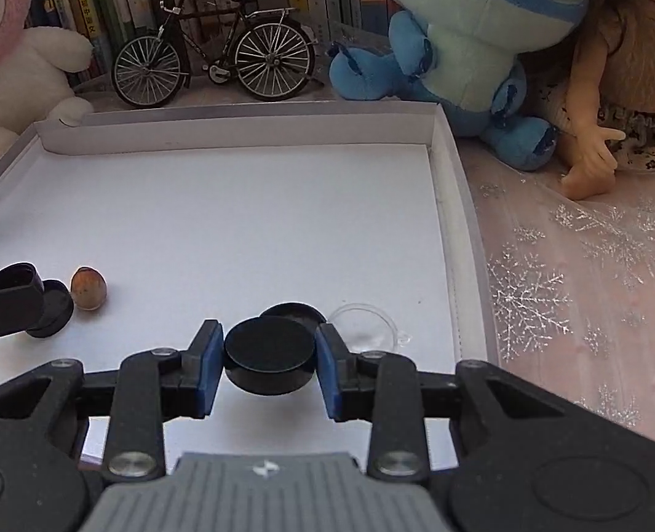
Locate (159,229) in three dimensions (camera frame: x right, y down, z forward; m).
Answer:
(-0.096, -0.020, 0.250)

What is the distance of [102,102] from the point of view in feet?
1.16

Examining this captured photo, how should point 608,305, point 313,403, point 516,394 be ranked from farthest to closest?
point 608,305 → point 313,403 → point 516,394

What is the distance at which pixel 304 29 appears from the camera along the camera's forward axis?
328mm

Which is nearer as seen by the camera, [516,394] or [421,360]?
[516,394]

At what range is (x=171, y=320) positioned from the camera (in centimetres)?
20.9

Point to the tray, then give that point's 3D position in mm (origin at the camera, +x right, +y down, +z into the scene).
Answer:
(242, 211), at (-48, -31, 256)

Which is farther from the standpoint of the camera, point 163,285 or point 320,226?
point 320,226

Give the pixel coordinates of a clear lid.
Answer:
(362, 321)

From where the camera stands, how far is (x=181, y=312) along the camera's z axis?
21.3 centimetres

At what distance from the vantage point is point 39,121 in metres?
0.30

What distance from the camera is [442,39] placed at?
0.24 meters

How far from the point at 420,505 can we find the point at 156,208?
24.7 cm

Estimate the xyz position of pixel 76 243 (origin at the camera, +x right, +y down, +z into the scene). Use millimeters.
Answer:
(-149, -11, 244)

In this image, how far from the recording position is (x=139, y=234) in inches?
9.75

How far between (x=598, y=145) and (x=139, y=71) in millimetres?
357

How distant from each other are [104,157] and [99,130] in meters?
0.02

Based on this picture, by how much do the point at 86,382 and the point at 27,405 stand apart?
0.045ft

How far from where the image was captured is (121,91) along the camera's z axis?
0.35 metres

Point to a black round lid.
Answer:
(270, 352)
